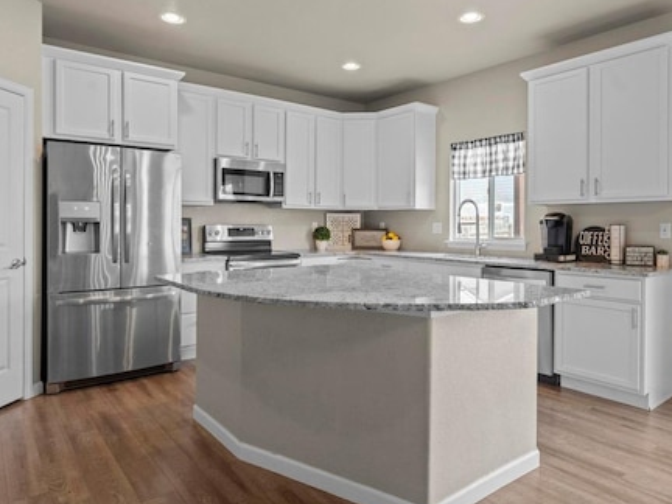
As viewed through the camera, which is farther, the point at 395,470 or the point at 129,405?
the point at 129,405

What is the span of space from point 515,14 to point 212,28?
7.36 feet

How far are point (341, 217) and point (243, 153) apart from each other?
1510 millimetres

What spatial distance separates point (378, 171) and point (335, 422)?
3746mm

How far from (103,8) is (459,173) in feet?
10.9

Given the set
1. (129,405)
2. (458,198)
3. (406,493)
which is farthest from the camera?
(458,198)

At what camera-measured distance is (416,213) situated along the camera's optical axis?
562 centimetres

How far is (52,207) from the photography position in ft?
11.8

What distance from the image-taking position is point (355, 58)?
4.65 m

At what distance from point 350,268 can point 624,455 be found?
1738mm

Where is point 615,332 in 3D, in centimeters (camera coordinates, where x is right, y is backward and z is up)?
(182, -331, -52)

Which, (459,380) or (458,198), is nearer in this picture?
(459,380)

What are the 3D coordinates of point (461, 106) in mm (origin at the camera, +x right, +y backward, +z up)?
(1253, -5095, 1446)

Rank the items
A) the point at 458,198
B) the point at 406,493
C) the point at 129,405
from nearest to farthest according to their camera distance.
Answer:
the point at 406,493 → the point at 129,405 → the point at 458,198

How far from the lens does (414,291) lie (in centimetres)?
206

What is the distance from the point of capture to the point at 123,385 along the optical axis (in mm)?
3900

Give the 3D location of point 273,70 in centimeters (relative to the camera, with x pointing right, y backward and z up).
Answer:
(-60, -504, 175)

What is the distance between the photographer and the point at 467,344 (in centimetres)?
208

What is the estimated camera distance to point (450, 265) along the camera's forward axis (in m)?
4.42

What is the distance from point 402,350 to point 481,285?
55 centimetres

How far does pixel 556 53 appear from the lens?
422cm

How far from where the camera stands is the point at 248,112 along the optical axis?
4.98 m
